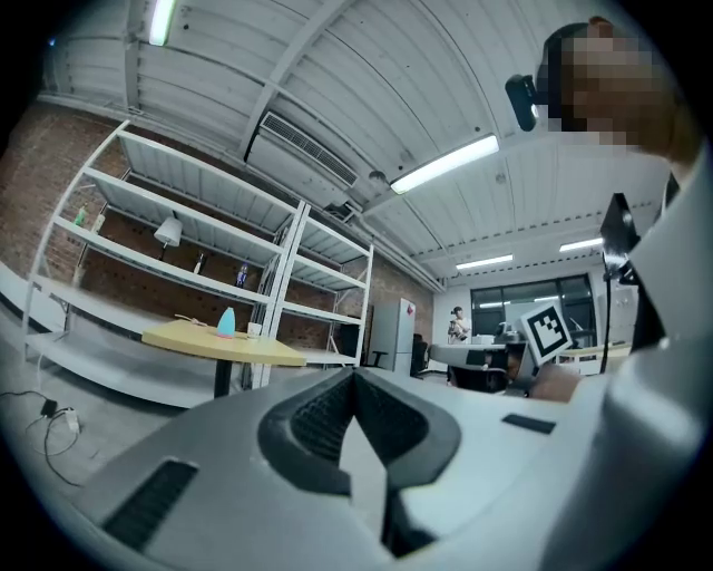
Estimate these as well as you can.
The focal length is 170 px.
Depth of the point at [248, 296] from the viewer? 3.6 ft
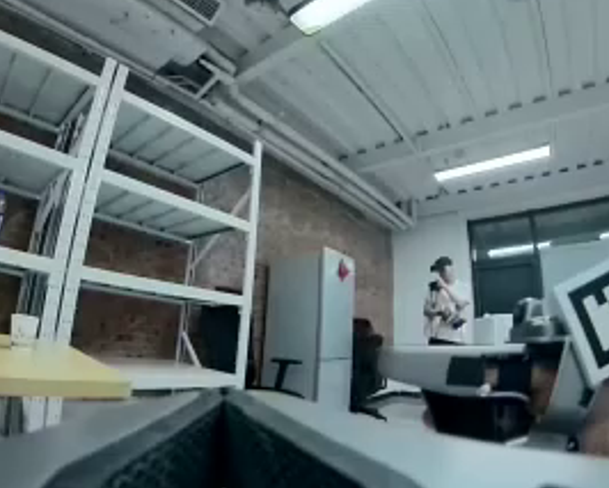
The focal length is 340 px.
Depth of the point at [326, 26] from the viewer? 5.9 ft
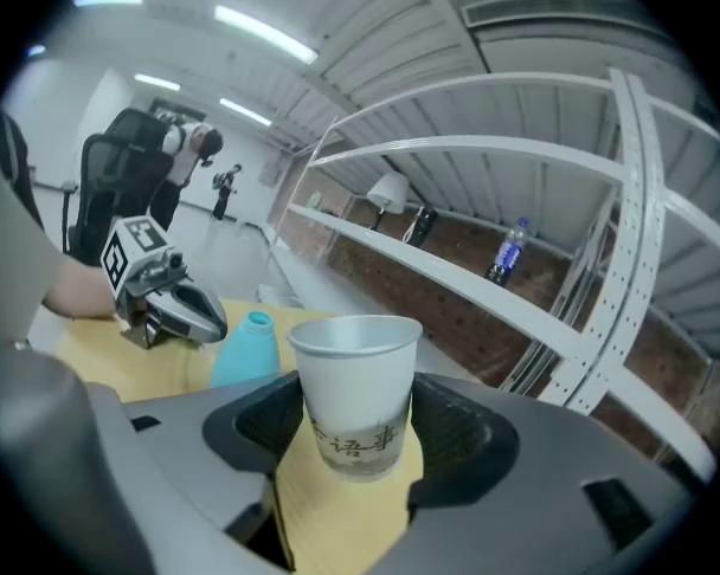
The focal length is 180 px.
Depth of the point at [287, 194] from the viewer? 12.9 ft
